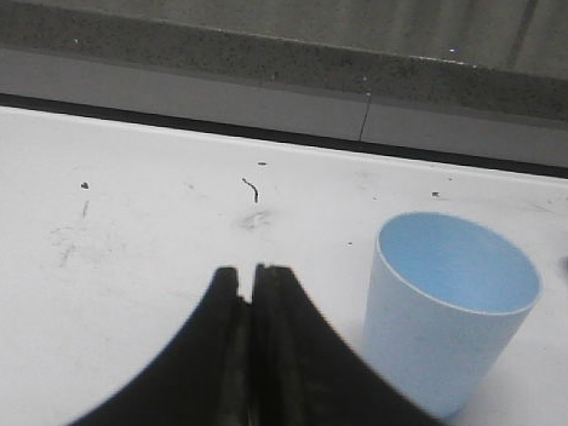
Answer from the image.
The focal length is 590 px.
(1) I'd like to know the distance between pixel (508, 161) and pixel (355, 53).
(A) 82.2cm (B) 8.8cm (C) 18.5cm (D) 39.0cm
Solution: (C)
(2) How far away from the viewer does pixel (454, 385) sit?
(A) 28.8cm (B) 62.2cm
Solution: (A)
(3) From the camera, how far is pixel (508, 161)?
(A) 418.6cm (B) 214.3cm (C) 109.8cm (D) 56.2cm
Solution: (D)
(4) How far away from the viewer does pixel (202, 316) sit?
(A) 9.9cm (B) 17.2cm
Solution: (A)
(5) Pixel (355, 53) is how far from the camera?
(A) 23.7cm (B) 49.0cm
Solution: (B)
